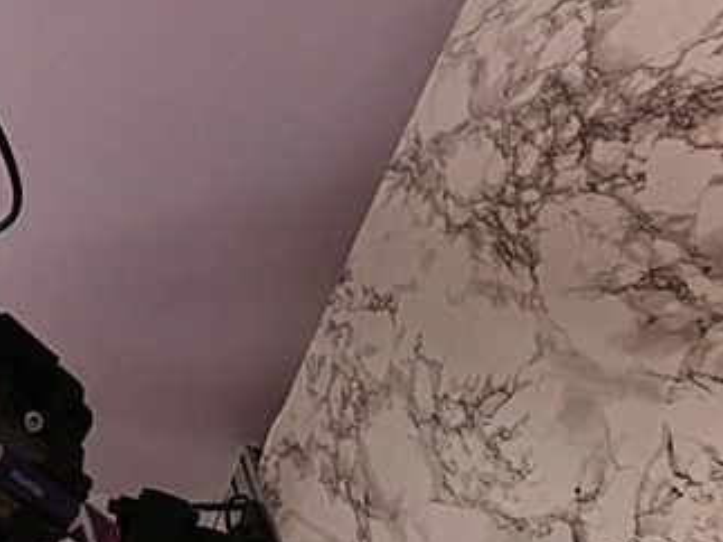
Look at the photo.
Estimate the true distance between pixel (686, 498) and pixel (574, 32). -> Approx. 35.8 cm
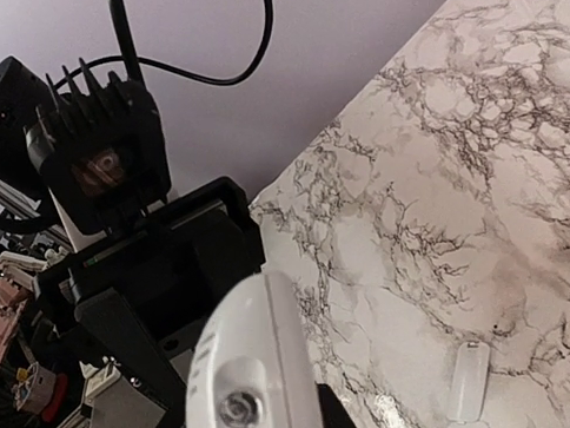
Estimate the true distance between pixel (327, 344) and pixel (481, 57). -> Approx. 40.8 cm
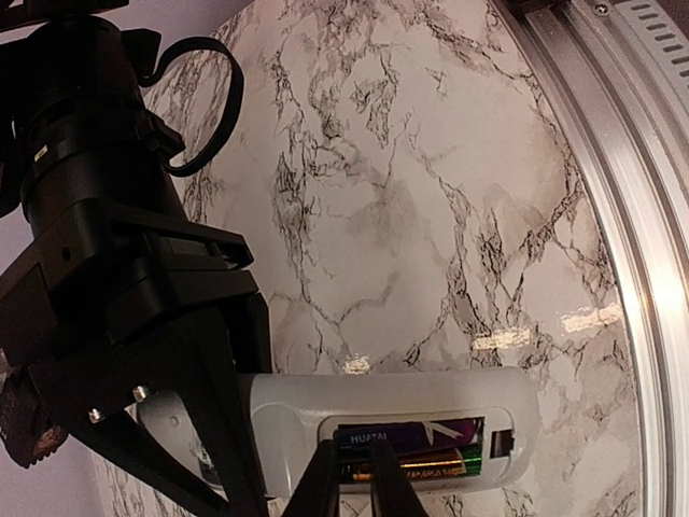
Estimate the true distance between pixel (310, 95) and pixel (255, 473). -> Approx. 30.0 cm
